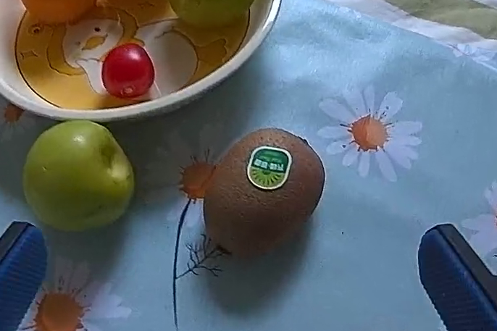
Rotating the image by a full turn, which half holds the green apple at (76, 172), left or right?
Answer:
Left.
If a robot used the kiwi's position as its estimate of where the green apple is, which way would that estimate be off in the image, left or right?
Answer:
Right.
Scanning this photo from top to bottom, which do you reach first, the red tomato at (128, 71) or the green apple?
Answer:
The red tomato.
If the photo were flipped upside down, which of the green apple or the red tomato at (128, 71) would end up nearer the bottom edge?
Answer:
The red tomato.
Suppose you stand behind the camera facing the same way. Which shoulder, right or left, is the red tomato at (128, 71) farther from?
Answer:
Right.
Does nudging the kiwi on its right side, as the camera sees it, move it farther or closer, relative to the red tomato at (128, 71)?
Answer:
Closer.
